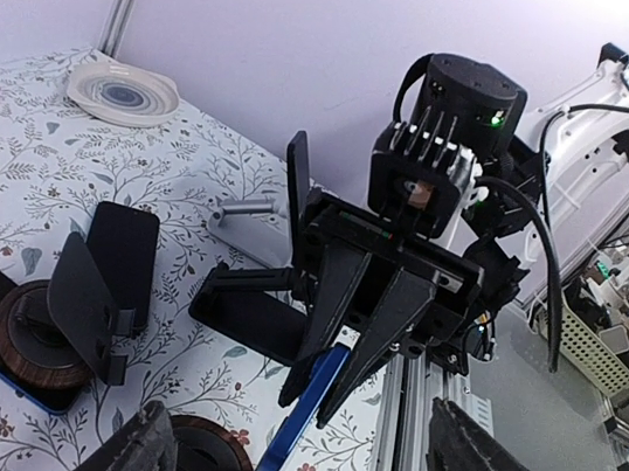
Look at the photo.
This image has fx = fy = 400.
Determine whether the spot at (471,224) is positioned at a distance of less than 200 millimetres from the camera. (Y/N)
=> N
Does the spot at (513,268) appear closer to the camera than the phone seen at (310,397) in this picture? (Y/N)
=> N
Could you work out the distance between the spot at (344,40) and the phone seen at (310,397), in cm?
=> Roughly 59.6 centimetres
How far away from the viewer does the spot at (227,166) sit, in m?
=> Roughly 0.570 metres
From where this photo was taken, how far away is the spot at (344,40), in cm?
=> Roughly 60.1 centimetres
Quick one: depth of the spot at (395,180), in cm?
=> Roughly 15.0 centimetres
